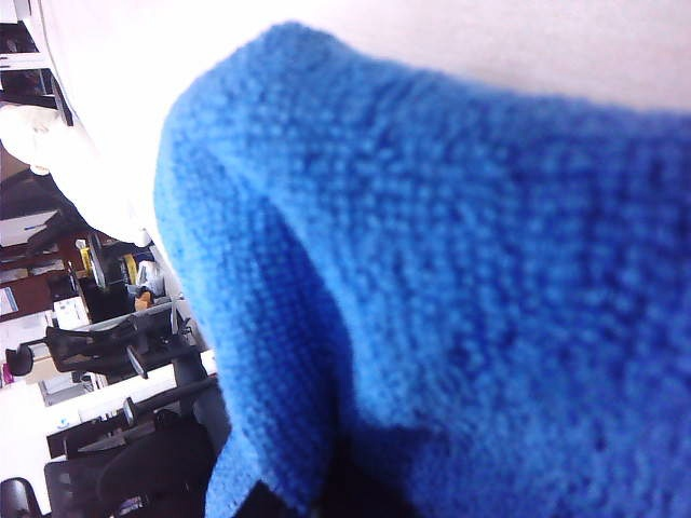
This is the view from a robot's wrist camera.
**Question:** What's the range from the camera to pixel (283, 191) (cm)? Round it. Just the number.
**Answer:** 7

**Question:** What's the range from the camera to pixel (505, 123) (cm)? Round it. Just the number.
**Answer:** 6

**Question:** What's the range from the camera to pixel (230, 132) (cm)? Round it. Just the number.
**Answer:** 7

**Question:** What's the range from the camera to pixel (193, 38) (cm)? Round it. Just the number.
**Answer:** 16

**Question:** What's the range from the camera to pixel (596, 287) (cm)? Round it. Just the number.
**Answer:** 6

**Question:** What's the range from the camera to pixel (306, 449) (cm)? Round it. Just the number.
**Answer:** 8

